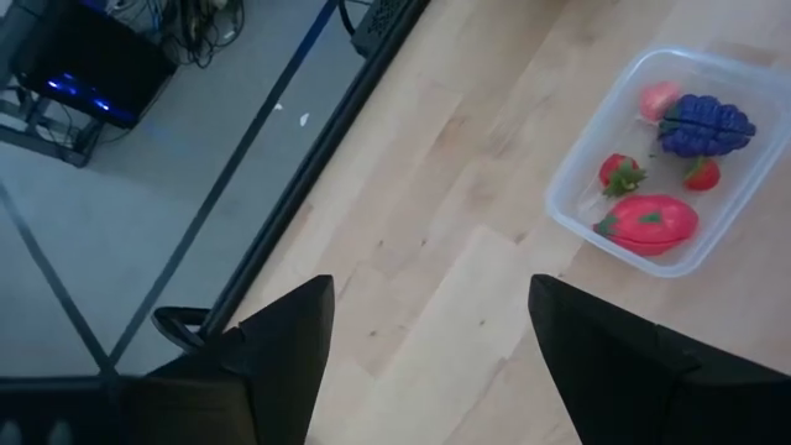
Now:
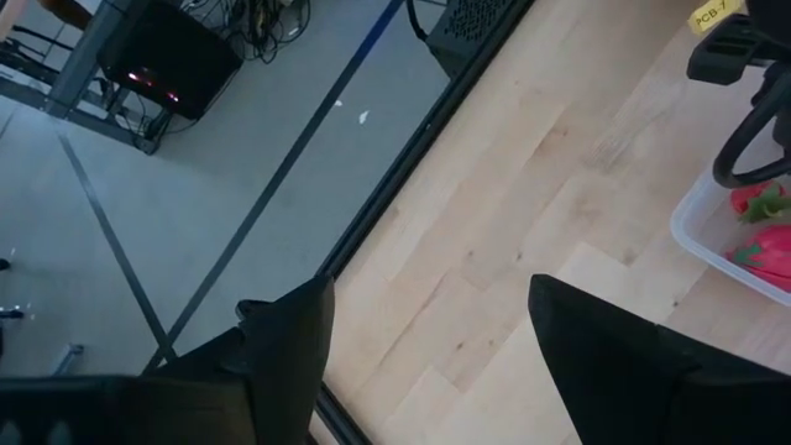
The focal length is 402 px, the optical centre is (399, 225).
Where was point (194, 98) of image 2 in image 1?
[126, 106]
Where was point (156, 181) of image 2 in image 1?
[89, 195]
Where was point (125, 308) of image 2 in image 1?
[60, 333]
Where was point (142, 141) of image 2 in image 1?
[70, 153]
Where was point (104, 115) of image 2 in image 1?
[23, 127]
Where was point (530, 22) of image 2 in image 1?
[428, 18]
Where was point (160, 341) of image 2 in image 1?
[100, 364]
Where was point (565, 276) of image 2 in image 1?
[465, 258]
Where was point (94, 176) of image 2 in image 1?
[17, 193]
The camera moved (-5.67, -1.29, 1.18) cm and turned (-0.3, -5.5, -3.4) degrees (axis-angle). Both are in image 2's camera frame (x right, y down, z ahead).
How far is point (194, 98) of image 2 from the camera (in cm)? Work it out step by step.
Match in image 1: (126, 106)
Lens distortion: small
Corrected for the turn = (126, 106) rotated by (0.3, 5.5, 3.4) degrees = (186, 96)
Shift in x = 186 - 194 = -8 px, too small to triangulate
Depth by eye ≈ 222.8 cm
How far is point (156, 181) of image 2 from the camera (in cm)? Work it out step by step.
Match in image 1: (89, 195)
Lens distortion: small
Corrected for the turn = (89, 195) rotated by (0.3, 5.5, 3.4) degrees = (148, 179)
Shift in x = 148 - 156 = -8 px, too small to triangulate
Depth by eye ≈ 235.8 cm
